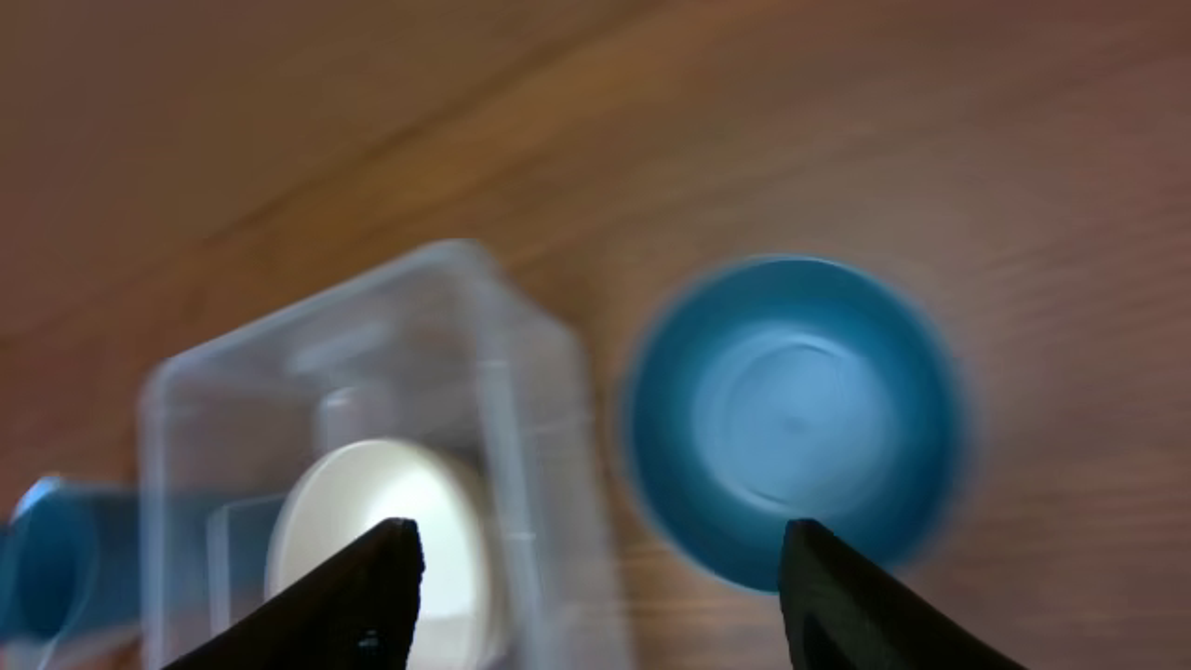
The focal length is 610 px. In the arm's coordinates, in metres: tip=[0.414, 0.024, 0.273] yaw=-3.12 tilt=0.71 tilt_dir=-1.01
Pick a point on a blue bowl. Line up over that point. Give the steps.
Blue bowl: at (791, 421)
Spot straight below the gripper: (789, 469)
Gap right in the picture ≈ 0.003 m
Gap up in the picture ≈ 0.027 m
Picture right, in the arm's axes = (cos(yaw), sin(yaw)) = (cos(-3.12), sin(-3.12)) = (-1.000, -0.022)
Picture up, in the arm's axes = (-sin(yaw), cos(yaw)) = (0.022, -1.000)
Move = gap right · picture right + gap up · picture up = 0.003 · (-1.000, -0.022) + 0.027 · (0.022, -1.000) = (-0.002, -0.027) m
Goal = tip + move = (0.414, 0.024) + (-0.002, -0.027) = (0.412, -0.003) m
Length of the move = √((-0.002)² + (-0.027)²) = 0.027 m
Lined up already (within 0.02 m)? 0.027 ≥ 0.02, so no
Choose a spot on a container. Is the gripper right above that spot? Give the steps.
Container: at (419, 356)
Spot straight below the gripper: (789, 469)
Gap right in the picture ≈ -0.252 m
Gap up in the picture ≈ 0.074 m
Picture right, in the arm's axes = (cos(yaw), sin(yaw)) = (cos(-3.12), sin(-3.12)) = (-1.000, -0.022)
Picture up, in the arm's axes = (-sin(yaw), cos(yaw)) = (0.022, -1.000)
Move = gap right · picture right + gap up · picture up = -0.252 · (-1.000, -0.022) + 0.074 · (0.022, -1.000) = (0.254, -0.068) m
Goal = tip + move = (0.414, 0.024) + (0.254, -0.068) = (0.668, -0.044) m
Length of the move = √(0.254² + (-0.068)²) = 0.263 m
Lined up (within 0.02 m)? 0.263 ≥ 0.02, so no
